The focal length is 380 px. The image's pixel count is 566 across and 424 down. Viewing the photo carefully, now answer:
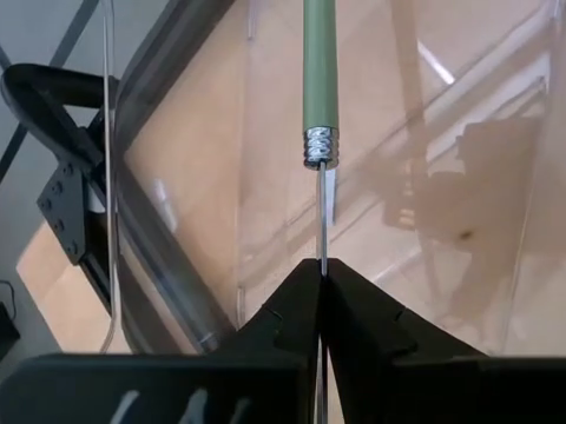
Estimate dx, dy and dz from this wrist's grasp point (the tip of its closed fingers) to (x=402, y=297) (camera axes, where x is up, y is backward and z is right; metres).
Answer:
(-0.023, -0.083, 0.050)

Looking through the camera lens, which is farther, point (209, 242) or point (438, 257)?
point (209, 242)

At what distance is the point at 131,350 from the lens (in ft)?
0.902

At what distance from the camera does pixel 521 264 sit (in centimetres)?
16.7

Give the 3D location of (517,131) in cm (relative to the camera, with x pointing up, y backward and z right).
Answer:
(3.4, -16.1, 10.0)

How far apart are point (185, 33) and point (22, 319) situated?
1.959 m

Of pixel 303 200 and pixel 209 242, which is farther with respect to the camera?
pixel 209 242

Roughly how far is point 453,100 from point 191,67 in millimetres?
154

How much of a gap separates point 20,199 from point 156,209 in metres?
1.745

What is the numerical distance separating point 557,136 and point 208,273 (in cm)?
20.2

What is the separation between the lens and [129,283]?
0.265 m

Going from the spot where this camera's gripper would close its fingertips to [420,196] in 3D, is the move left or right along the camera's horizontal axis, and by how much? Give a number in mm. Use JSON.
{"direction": "right", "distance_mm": 55}

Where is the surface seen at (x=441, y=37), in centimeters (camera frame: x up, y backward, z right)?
(7.8, -17.0, 7.1)

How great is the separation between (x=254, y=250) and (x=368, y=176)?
83mm

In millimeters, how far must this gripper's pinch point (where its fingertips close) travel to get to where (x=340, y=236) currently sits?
97

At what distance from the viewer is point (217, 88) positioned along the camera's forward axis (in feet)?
0.756

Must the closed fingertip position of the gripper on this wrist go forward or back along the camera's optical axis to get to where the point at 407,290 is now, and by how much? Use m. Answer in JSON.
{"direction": "forward", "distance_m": 0.081}

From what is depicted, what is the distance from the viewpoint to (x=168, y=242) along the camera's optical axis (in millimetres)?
260

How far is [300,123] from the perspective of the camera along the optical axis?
20.8 cm

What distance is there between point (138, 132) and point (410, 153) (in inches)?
7.21

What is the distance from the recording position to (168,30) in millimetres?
226

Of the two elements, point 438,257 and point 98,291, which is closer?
point 438,257

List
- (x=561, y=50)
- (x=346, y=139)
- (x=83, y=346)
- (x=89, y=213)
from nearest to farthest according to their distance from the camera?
(x=561, y=50) → (x=346, y=139) → (x=89, y=213) → (x=83, y=346)

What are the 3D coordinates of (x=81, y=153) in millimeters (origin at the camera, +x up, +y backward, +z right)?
(38, -251, -132)

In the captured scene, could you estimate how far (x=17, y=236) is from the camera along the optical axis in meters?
1.705

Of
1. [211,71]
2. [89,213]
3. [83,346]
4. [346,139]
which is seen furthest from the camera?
[83,346]

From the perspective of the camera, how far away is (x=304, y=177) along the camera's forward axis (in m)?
0.210
